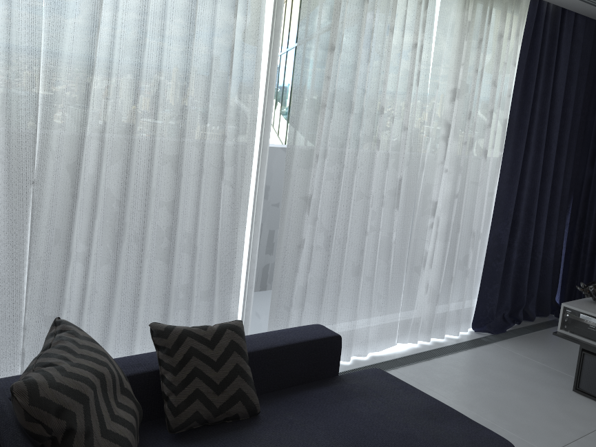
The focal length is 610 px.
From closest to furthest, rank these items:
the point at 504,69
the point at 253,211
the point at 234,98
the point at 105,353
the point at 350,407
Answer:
the point at 105,353, the point at 350,407, the point at 234,98, the point at 253,211, the point at 504,69

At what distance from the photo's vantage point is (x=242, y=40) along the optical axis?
301 cm

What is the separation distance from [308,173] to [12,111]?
5.11 feet

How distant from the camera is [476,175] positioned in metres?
4.40

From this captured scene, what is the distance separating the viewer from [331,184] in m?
3.56

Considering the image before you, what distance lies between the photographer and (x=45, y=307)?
2.74 meters

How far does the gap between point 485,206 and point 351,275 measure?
1359mm

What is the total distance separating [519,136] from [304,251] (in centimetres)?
212

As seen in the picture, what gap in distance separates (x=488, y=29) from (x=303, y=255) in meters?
2.09

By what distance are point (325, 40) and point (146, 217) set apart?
53.4 inches

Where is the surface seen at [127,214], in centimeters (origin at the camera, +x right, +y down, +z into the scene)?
(-80, -4, 285)

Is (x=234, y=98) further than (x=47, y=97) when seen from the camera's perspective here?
Yes

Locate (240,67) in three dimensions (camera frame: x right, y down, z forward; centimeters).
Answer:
(-29, -79, 304)

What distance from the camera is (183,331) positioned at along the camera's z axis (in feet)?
7.91

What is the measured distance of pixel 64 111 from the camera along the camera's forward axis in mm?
2620

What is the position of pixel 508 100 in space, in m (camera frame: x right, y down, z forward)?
(1.55, -0.91, 4.44)

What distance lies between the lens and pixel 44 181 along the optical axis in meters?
2.59

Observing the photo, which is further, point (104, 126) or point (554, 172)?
point (554, 172)

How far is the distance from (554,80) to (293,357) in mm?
3325

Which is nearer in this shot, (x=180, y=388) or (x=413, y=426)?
(x=180, y=388)

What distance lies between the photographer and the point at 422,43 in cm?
374

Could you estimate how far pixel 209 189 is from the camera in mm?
3124

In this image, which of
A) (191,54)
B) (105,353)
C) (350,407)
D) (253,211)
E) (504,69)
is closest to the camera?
(105,353)
